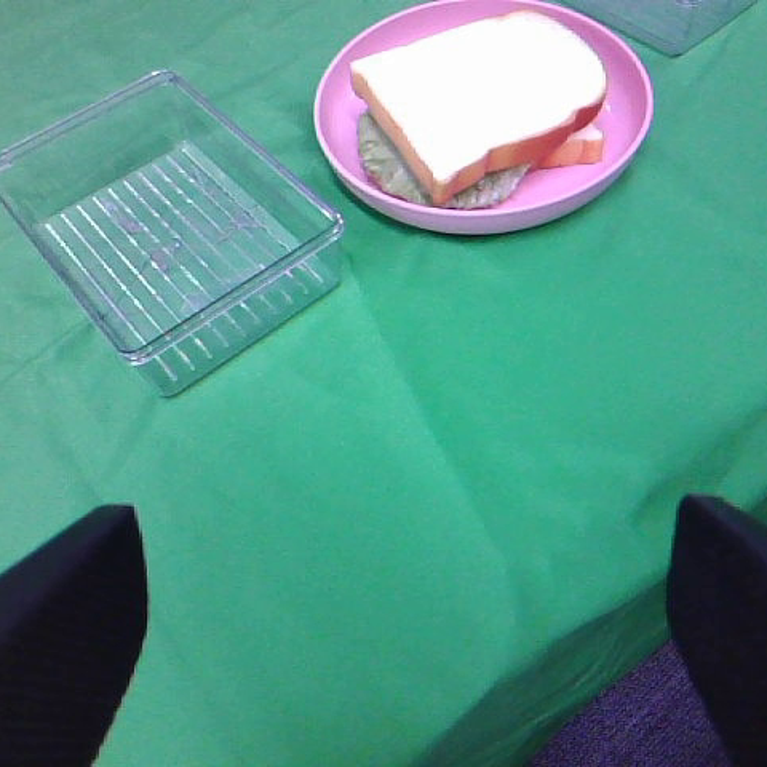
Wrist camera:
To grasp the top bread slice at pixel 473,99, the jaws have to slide right.
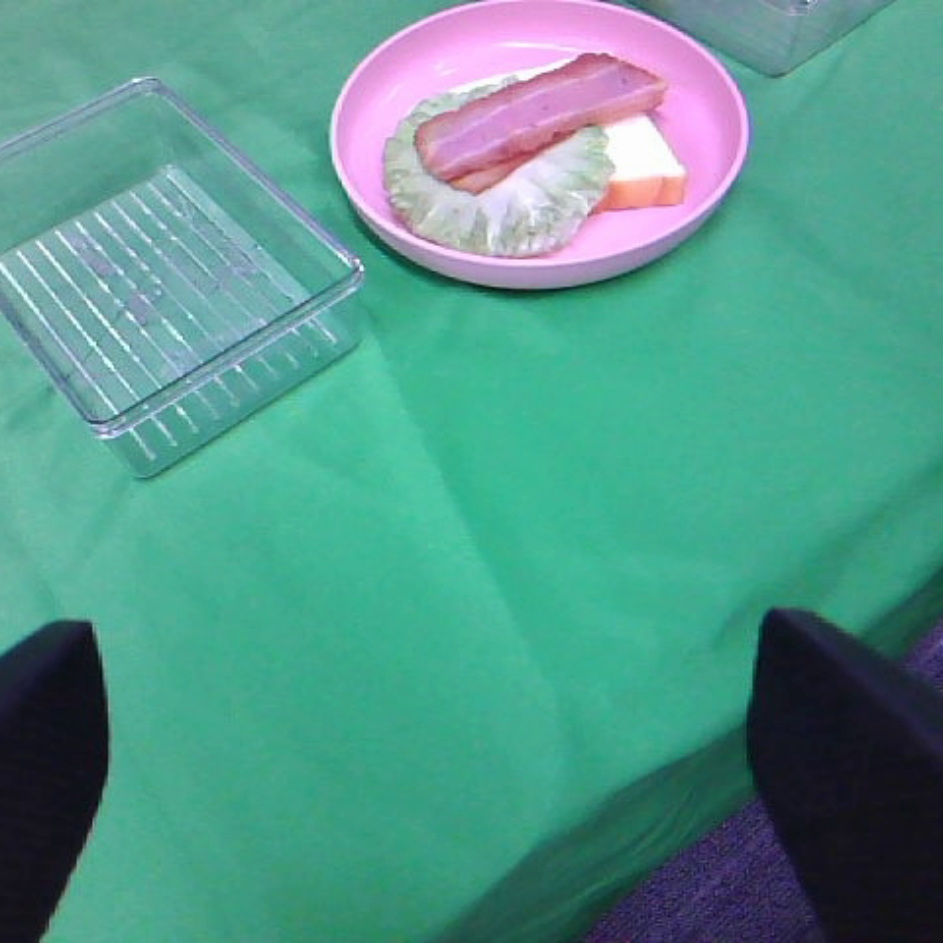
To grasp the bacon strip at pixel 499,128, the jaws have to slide right.
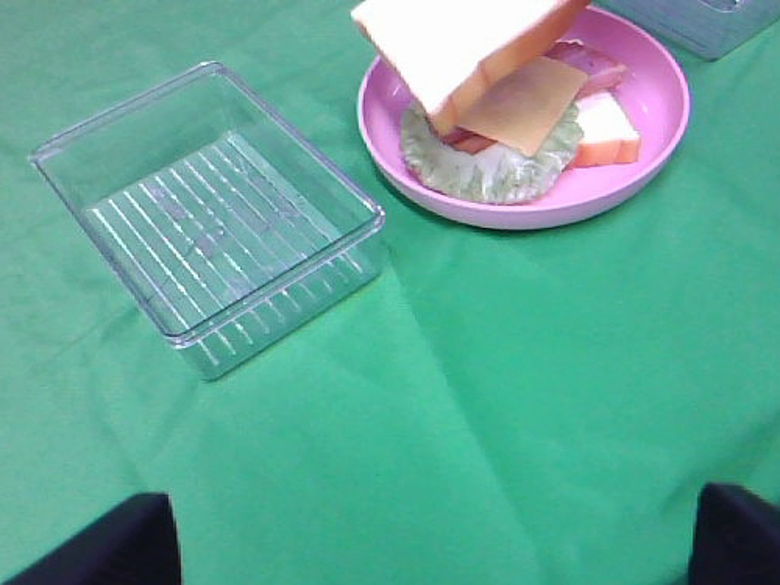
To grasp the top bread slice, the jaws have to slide right.
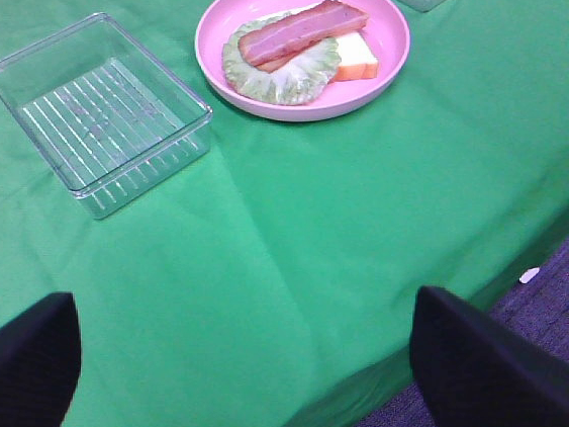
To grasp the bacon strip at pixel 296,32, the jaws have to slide right.
